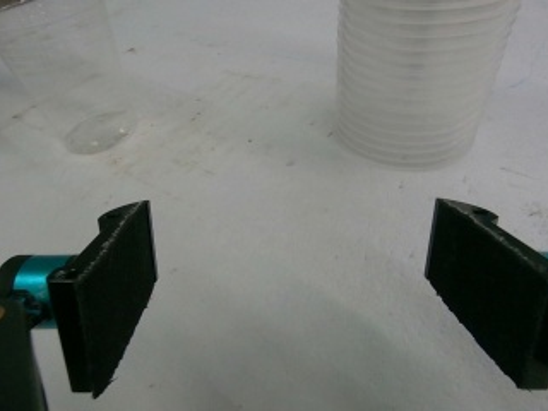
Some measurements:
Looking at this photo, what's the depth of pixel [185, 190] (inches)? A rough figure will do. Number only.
7
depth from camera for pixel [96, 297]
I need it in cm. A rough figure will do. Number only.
7
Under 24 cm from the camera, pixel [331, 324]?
Yes.
